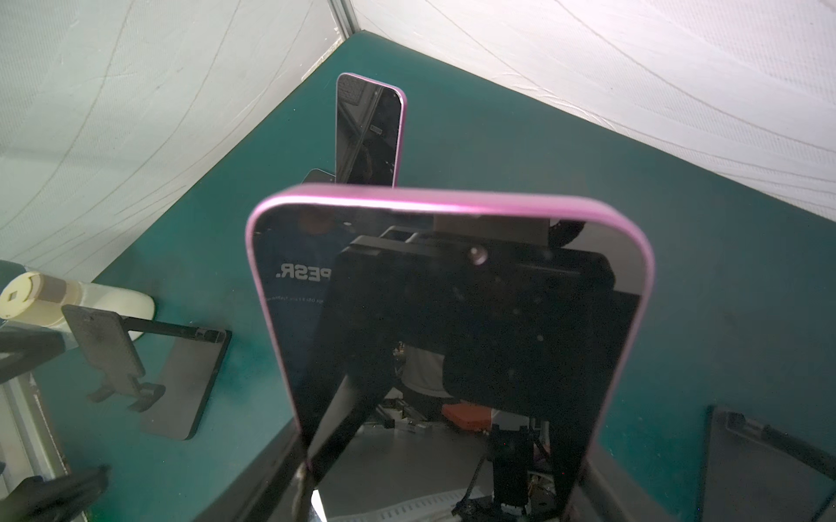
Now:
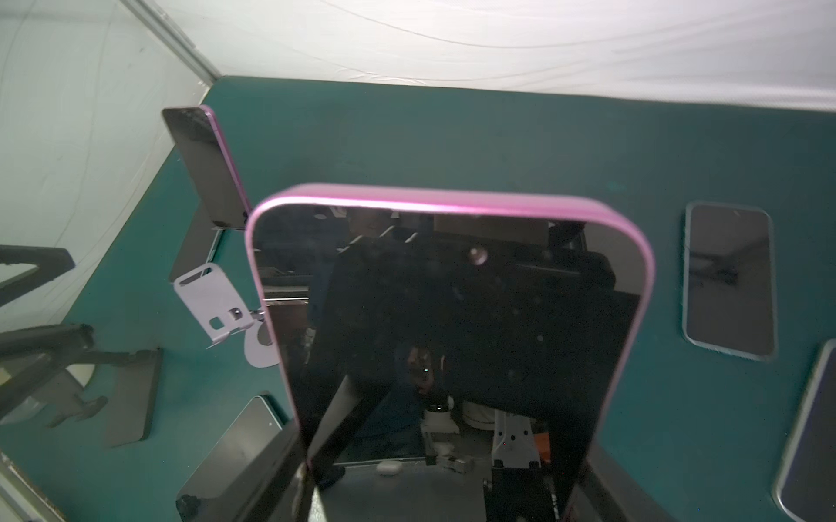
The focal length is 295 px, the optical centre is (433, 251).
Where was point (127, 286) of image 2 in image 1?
[207, 236]
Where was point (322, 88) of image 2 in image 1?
[479, 86]
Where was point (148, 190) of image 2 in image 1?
[252, 131]
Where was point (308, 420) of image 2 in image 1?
on the gripper
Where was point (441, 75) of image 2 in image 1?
[646, 127]
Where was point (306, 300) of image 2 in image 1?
moved
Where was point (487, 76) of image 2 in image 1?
[711, 153]
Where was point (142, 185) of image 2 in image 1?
[246, 122]
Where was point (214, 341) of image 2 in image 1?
hidden
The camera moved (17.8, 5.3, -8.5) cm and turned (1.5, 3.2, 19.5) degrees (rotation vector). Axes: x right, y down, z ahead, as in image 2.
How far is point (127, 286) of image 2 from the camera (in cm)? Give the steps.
In image 1: (207, 236)
Lens distortion: small
Without the rotation = (207, 236) rotated by (-1.5, -3.2, -19.5) degrees = (189, 326)
Shift in x = 189 − 127 = 62 px
Pixels from centre = 189 − 433 = -244 px
Depth = (focal length × move right − pixels from centre × move ahead) ÷ shift = (295 × 17.8 − (-244) × (-8.5)) ÷ 62 = (5251 − 2074) ÷ 62 = 3177 ÷ 62 = 51.2 cm
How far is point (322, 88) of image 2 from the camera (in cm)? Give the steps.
In image 1: (479, 86)
Lens distortion: small, but non-square pixels can throw off triangulation
Estimated depth ≈ 57.1 cm
